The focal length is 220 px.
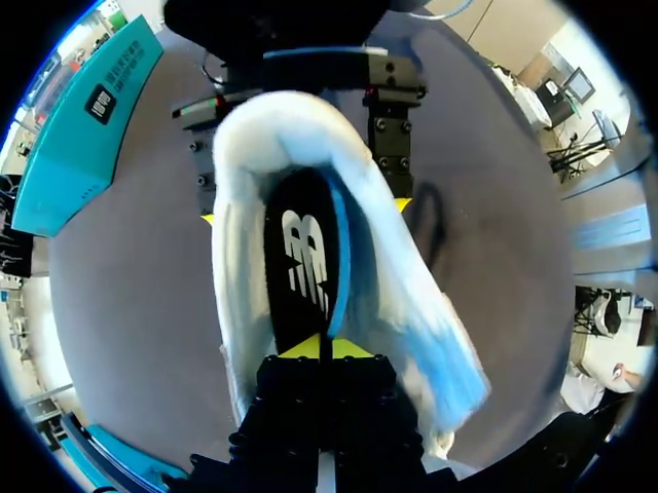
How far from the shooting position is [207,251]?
0.534 feet

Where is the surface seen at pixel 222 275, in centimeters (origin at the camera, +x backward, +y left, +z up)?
(-7.9, 4.1, -1.0)

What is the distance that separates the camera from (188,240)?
0.535 feet

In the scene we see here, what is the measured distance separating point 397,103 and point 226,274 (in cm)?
10.8

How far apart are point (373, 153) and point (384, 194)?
39mm

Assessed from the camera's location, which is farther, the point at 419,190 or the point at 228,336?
the point at 419,190

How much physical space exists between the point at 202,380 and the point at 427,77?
422 millimetres

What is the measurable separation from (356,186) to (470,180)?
172 mm

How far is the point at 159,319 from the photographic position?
0.508 feet

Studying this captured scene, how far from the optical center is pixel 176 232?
0.537ft

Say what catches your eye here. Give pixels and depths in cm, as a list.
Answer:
- black insole (303, 258): 10.5 cm

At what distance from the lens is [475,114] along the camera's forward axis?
0.186 metres

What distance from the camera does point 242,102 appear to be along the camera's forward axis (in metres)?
0.086

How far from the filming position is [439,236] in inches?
6.62

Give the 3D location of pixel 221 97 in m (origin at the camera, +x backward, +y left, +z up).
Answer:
(-0.080, 0.054, 0.078)

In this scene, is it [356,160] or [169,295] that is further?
[169,295]

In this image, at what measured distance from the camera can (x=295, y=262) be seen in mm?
105

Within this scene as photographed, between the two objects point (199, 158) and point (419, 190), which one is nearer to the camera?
point (199, 158)
